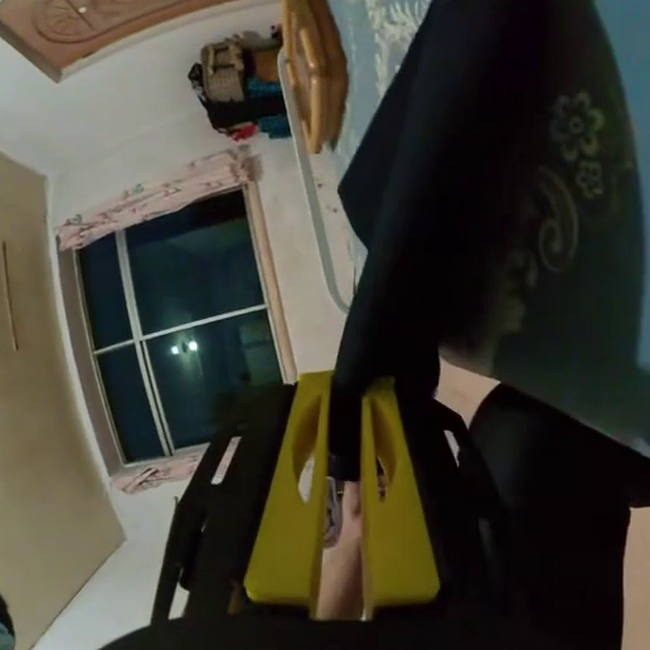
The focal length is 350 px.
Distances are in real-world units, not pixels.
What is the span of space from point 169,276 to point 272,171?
4.596ft

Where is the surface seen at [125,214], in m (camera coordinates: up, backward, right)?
(1.108, -3.076, -1.885)

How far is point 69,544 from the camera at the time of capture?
234.5cm

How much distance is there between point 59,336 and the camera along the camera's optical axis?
316.0 centimetres

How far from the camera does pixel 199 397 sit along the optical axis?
3402 mm

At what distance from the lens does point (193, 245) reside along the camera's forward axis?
3339mm

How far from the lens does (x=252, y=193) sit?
10.003 ft

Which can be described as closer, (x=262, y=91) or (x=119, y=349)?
(x=262, y=91)

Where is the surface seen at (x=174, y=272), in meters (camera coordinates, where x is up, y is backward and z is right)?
(0.550, -3.365, -1.475)

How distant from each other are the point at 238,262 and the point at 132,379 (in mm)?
1642

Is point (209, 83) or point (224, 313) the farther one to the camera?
point (224, 313)

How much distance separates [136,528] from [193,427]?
131.5 cm

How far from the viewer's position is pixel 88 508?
2776mm

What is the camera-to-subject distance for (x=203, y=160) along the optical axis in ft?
9.715

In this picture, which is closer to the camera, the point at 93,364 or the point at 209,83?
the point at 209,83

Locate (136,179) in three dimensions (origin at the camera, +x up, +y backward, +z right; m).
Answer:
(1.425, -3.021, -1.758)

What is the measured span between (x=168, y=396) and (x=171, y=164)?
7.352 feet

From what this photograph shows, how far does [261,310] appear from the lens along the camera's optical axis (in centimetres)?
333.0

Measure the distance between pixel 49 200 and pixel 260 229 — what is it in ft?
7.742

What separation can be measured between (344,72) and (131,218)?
10.484ft

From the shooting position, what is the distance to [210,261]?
3.339 meters
